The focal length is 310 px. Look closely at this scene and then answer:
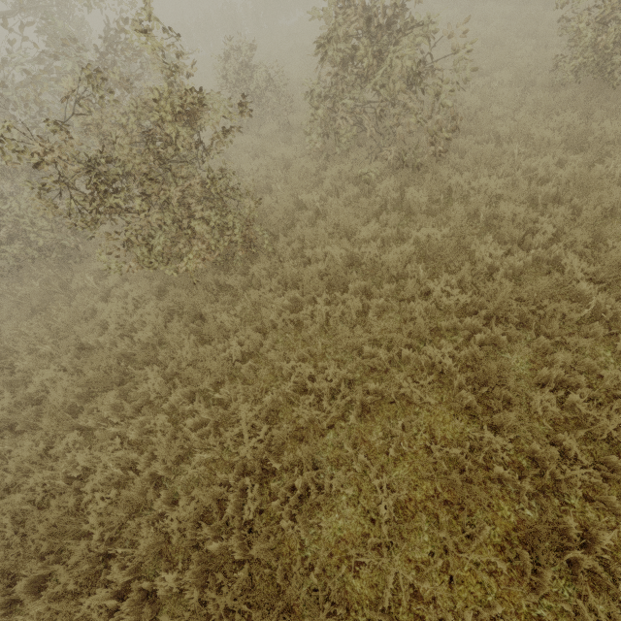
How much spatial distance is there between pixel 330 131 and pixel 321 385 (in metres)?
6.46

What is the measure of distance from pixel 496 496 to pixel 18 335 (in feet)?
30.2

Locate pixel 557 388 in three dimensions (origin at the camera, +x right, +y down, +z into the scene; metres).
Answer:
(3.43, 1.08, 4.31)

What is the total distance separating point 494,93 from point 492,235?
4.99 m

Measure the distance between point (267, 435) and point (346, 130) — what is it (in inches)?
289

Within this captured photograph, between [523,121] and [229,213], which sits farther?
[523,121]

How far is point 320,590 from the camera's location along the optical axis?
3.62 meters

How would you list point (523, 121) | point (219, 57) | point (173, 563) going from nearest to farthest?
point (173, 563) < point (523, 121) < point (219, 57)

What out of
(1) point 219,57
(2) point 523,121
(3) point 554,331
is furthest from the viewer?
(1) point 219,57

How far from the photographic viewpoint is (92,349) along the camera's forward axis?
22.6 ft

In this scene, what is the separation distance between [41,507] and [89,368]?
7.50 feet

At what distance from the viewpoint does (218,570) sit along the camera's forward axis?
4.04 meters

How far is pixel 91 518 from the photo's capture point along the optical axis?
4.21 meters

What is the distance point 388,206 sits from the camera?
22.6 feet

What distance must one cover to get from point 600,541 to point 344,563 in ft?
9.23

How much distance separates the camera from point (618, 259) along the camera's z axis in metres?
4.64

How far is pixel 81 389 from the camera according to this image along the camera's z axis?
609cm

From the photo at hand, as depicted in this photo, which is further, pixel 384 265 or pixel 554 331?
pixel 384 265

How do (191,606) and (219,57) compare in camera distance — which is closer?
(191,606)

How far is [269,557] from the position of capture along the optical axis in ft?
12.4

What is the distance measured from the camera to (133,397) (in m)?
5.86

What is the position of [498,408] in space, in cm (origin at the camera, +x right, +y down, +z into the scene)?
(256, 133, 423)

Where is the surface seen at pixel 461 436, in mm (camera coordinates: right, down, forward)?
(2067, 1722, 4254)
